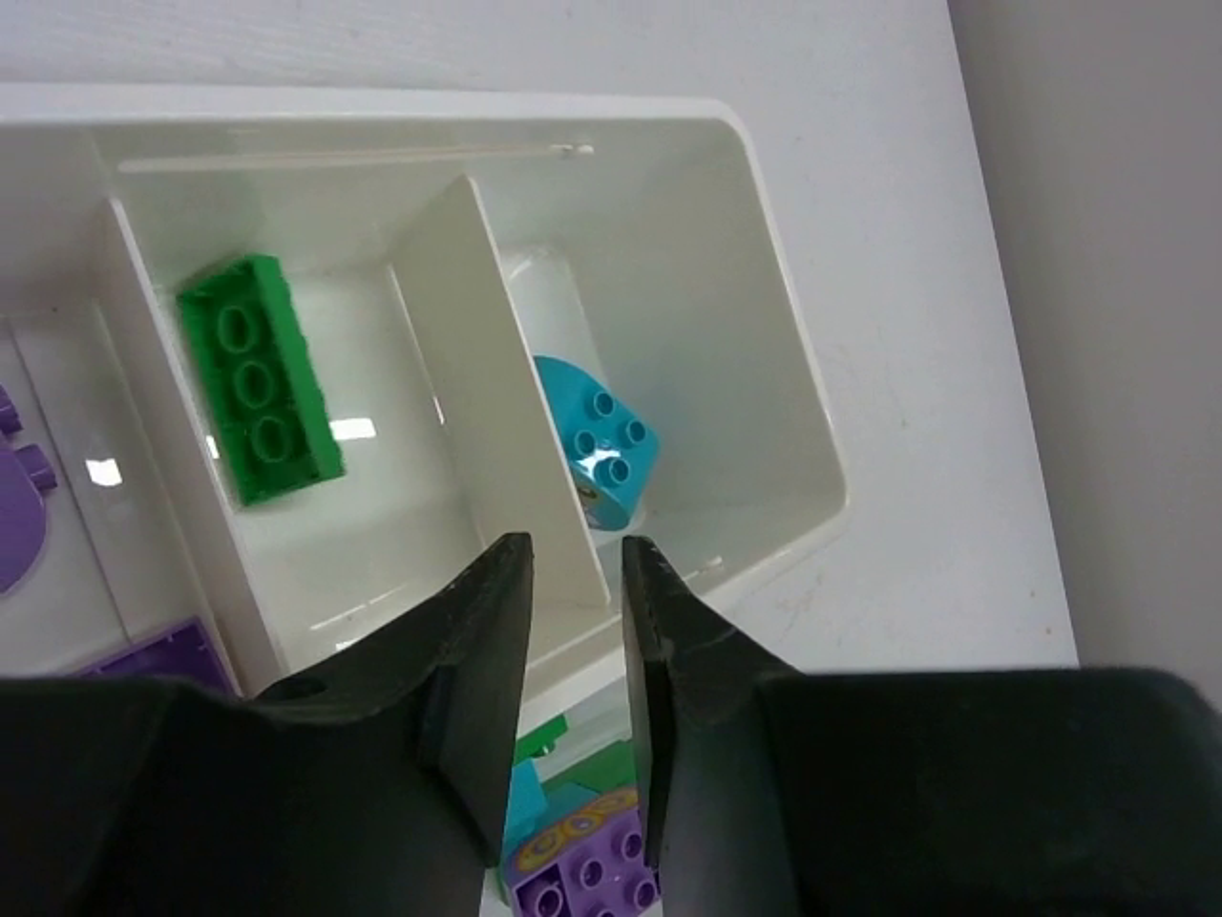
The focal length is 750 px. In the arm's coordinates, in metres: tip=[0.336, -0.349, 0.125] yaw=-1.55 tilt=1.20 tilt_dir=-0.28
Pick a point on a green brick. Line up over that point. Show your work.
Green brick: pixel (239, 319)
Spot straight below the gripper: (384, 581)
Gap right in the picture: about -0.053 m
Gap up in the picture: about 0.068 m
Picture right, in the arm's axes = (cos(yaw), sin(yaw)) = (cos(-1.55), sin(-1.55)) = (0.021, -1.000)
Picture up, in the arm's axes = (-sin(yaw), cos(yaw)) = (1.000, 0.021)
Move = gap right * picture right + gap up * picture up = -0.053 * (0.021, -1.000) + 0.068 * (1.000, 0.021) = (0.067, 0.054) m
New position = tip + move = (0.336, -0.349) + (0.067, 0.054) = (0.403, -0.295) m
Distance to move = sqrt(0.067^2 + 0.054^2) = 0.086 m
Lined up already (within 0.02 m)? 0.086 >= 0.02, so no
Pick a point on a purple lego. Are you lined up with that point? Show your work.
Purple lego: pixel (583, 868)
Spot straight below the gripper: (384, 581)
Gap right in the picture: about 0.050 m
Gap up in the picture: about -0.085 m
Picture right, in the arm's axes = (cos(yaw), sin(yaw)) = (cos(-1.55), sin(-1.55)) = (0.021, -1.000)
Picture up, in the arm's axes = (-sin(yaw), cos(yaw)) = (1.000, 0.021)
Move = gap right * picture right + gap up * picture up = 0.050 * (0.021, -1.000) + (-0.085) * (1.000, 0.021) = (-0.084, -0.052) m
New position = tip + move = (0.336, -0.349) + (-0.084, -0.052) = (0.252, -0.401) m
Distance to move = sqrt((-0.084)^2 + (-0.052)^2) = 0.099 m
Lined up (within 0.02 m)? 0.099 >= 0.02, so no
